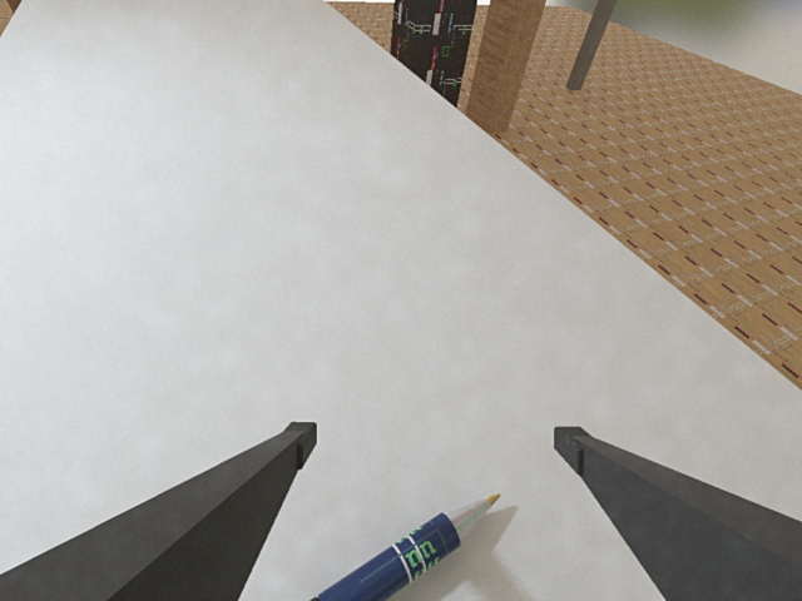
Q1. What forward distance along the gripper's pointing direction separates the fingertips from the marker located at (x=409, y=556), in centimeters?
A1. 1.3 centimeters.

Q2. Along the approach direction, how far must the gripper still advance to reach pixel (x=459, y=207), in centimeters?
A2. It's 22.5 centimeters.

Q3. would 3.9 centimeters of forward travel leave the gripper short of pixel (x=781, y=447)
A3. Yes.

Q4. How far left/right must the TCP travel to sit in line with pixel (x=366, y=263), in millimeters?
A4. Roughly 42 millimeters to the left for pixel (x=366, y=263).

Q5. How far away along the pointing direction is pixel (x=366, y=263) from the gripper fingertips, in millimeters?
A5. Looks like 157 millimeters.

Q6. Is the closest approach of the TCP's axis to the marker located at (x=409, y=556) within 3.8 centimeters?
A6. No.

